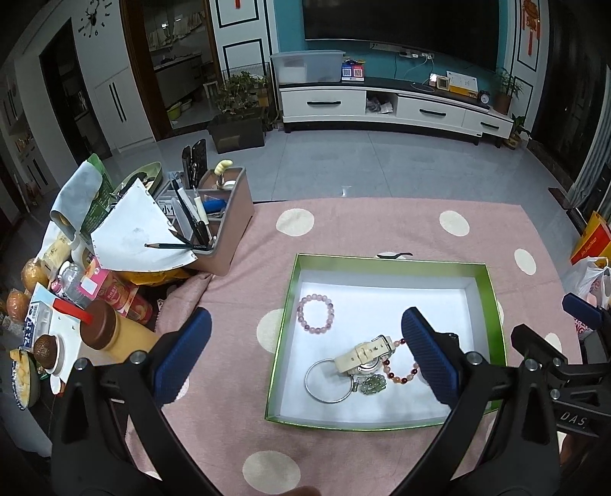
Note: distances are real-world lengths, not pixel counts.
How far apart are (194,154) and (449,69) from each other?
2122 millimetres

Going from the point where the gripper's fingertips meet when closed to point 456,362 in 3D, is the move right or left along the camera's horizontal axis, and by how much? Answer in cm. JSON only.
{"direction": "right", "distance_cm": 5.3}

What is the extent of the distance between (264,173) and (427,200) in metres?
1.07

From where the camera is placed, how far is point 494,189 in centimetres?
116.7

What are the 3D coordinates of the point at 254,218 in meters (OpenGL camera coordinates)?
(-0.101, 0.047, -0.454)

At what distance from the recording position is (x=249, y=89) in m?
1.45

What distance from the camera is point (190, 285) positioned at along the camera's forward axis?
33.4 cm

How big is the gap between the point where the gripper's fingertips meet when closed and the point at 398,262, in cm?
19.4

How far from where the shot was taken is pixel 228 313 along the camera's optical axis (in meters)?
0.33

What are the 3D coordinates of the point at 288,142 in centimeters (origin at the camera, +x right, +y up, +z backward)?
(-12.3, 71.1, -156.7)

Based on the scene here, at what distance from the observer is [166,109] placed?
2133 millimetres

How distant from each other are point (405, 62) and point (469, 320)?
196.2cm

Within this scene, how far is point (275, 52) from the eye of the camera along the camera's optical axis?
1366 mm

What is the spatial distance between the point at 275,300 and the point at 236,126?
146.1 cm

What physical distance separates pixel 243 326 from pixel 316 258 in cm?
14.4

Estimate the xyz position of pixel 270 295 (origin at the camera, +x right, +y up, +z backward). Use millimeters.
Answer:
(-53, -80, -344)

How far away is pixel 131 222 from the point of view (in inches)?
12.54

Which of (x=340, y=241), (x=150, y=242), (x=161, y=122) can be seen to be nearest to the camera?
(x=150, y=242)

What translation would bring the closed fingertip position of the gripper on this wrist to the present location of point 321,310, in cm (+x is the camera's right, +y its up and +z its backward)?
(2.3, -6.2, -19.0)

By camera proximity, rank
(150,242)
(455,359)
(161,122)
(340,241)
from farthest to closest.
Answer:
(161,122)
(340,241)
(150,242)
(455,359)

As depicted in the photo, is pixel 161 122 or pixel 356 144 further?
pixel 161 122

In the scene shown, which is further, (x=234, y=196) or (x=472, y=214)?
(x=472, y=214)

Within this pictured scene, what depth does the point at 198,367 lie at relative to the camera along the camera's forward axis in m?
0.27

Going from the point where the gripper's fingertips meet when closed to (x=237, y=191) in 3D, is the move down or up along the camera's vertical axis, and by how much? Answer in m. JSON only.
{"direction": "up", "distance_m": 0.120}

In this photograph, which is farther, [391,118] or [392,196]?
[391,118]

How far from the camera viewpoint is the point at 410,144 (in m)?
1.49

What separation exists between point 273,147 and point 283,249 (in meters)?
1.34
